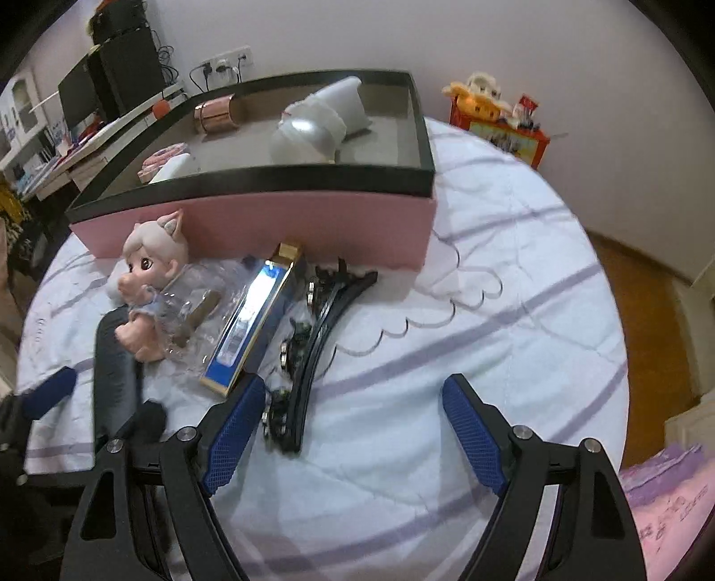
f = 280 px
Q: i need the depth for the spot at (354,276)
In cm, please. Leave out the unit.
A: 13.5
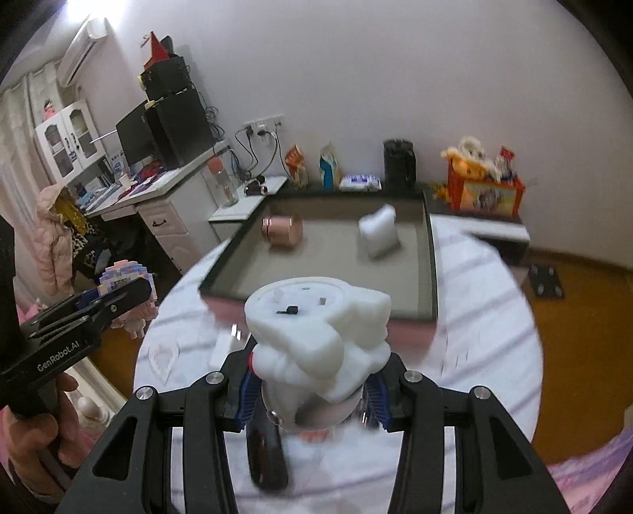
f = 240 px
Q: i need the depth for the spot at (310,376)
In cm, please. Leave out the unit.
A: 7.3
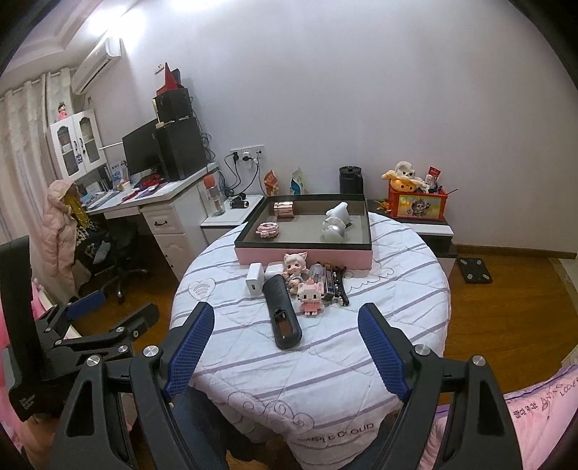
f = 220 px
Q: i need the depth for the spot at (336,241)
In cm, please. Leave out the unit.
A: 46.7
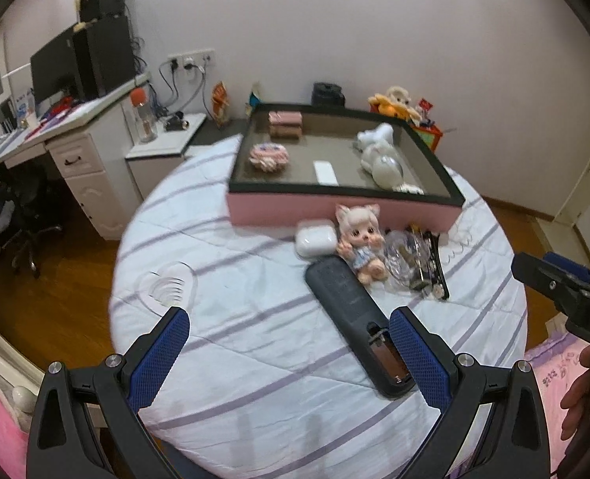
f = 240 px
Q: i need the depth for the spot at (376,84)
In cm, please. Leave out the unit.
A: 96.9
